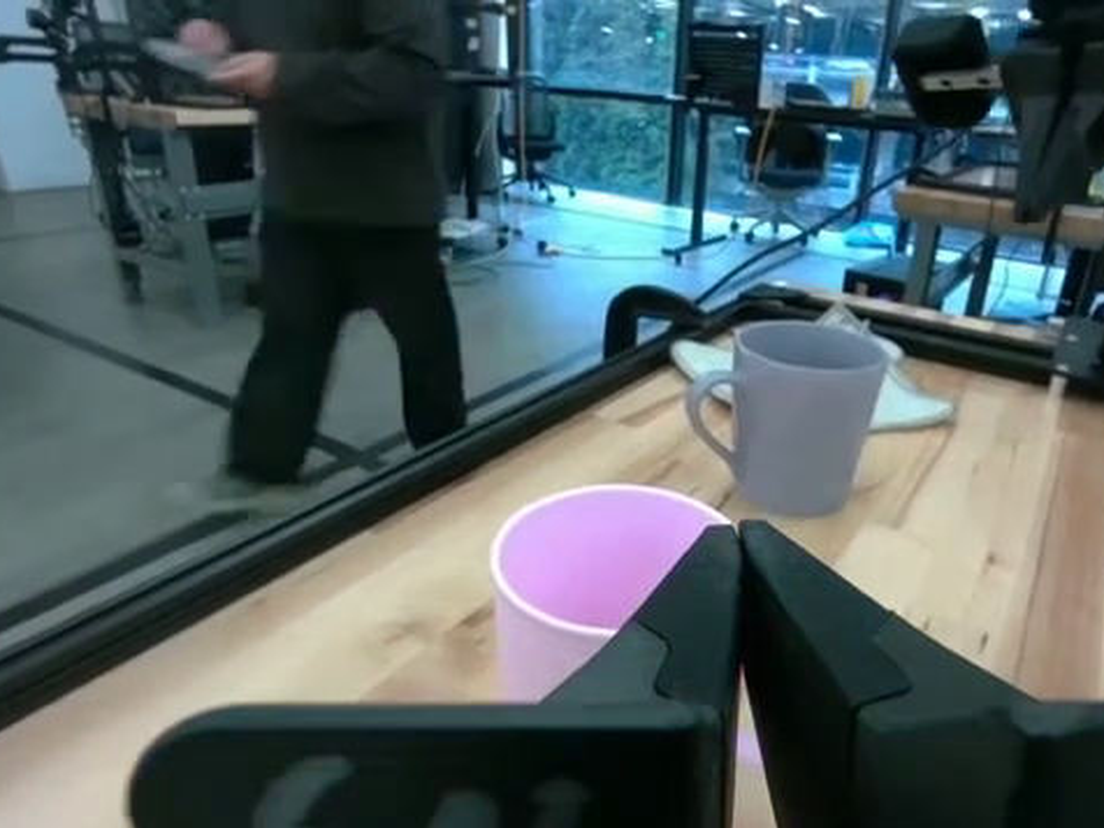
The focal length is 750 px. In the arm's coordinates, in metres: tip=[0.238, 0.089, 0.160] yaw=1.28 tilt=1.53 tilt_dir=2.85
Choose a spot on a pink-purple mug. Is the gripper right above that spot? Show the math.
Pink-purple mug: pixel (587, 578)
Spot straight below the gripper: below the picture
Offset right in the picture ~ -0.032 m
Offset up in the picture ~ 0.148 m
Picture right, in the arm's axes = (cos(yaw), sin(yaw)) = (cos(1.28), sin(1.28)) = (0.287, 0.958)
Picture up, in the arm's axes = (-sin(yaw), cos(yaw)) = (-0.958, 0.287)
Move = offset right * picture right + offset up * picture up = -0.032 * (0.287, 0.958) + 0.148 * (-0.958, 0.287) = (-0.151, 0.012) m
New position = tip + move = (0.238, 0.089) + (-0.151, 0.012) = (0.087, 0.101) m
Length of the move = sqrt((-0.151)**2 + 0.012**2) = 0.151 m
Lined up (within 0.02 m)? 0.151 >= 0.02, so no
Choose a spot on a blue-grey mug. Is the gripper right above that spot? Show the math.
Blue-grey mug: pixel (808, 416)
Spot straight below the gripper: below the picture
Offset right in the picture ~ 0.074 m
Offset up in the picture ~ 0.290 m
Picture right, in the arm's axes = (cos(yaw), sin(yaw)) = (cos(1.28), sin(1.28)) = (0.287, 0.958)
Picture up, in the arm's axes = (-sin(yaw), cos(yaw)) = (-0.958, 0.287)
Move = offset right * picture right + offset up * picture up = 0.074 * (0.287, 0.958) + 0.290 * (-0.958, 0.287) = (-0.257, 0.154) m
New position = tip + move = (0.238, 0.089) + (-0.257, 0.154) = (-0.019, 0.243) m
Length of the move = sqrt((-0.257)**2 + 0.154**2) = 0.300 m
Lined up (within 0.02 m)? 0.300 >= 0.02, so no
